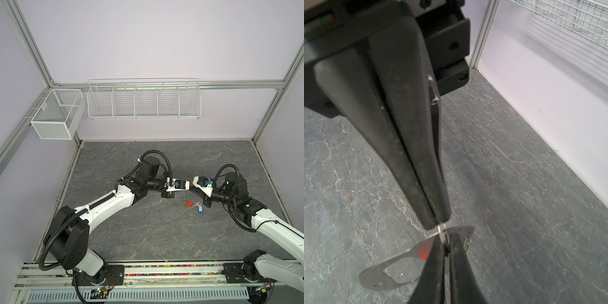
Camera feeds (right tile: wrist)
pixel column 495, row 70 to pixel column 307, row 71 straight line (inches):
29.6
depth to pixel column 554, row 278 (inches):
11.8
camera-to-pixel column 307, row 71 distance (inches):
2.6
pixel column 394, row 136 → pixel column 554, row 278 length (inches):
14.1
pixel column 420, row 80 to pixel column 306, row 202 dist (inches):
12.2
farther target (pixel column 306, row 202, pixel column 420, row 80):
pixel column 306, row 202
sensor-to-pixel column 495, row 70 distance (inches):
28.4
pixel column 556, row 206 camera depth (inches):
15.8
